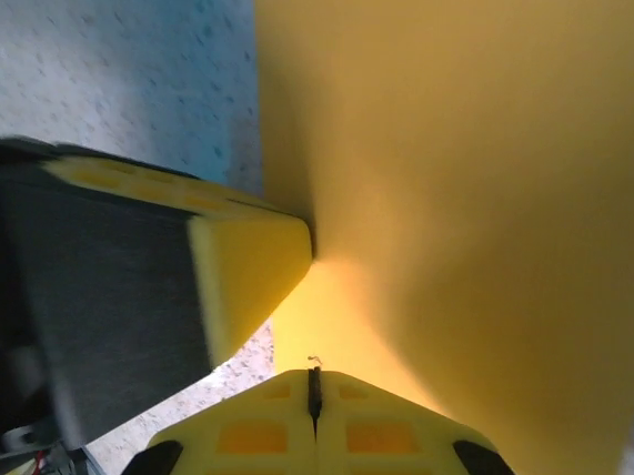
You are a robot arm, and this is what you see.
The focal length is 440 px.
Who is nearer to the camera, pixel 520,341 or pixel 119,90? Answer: pixel 520,341
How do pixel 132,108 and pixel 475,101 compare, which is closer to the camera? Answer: pixel 475,101
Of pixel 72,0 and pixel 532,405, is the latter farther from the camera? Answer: no
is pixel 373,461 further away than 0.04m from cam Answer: yes
